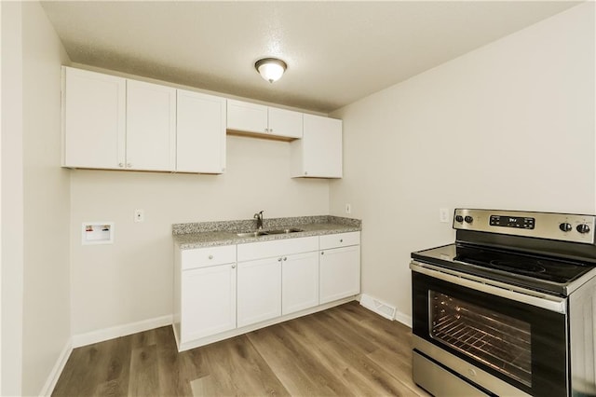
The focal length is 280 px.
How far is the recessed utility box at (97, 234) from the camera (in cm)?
232.6
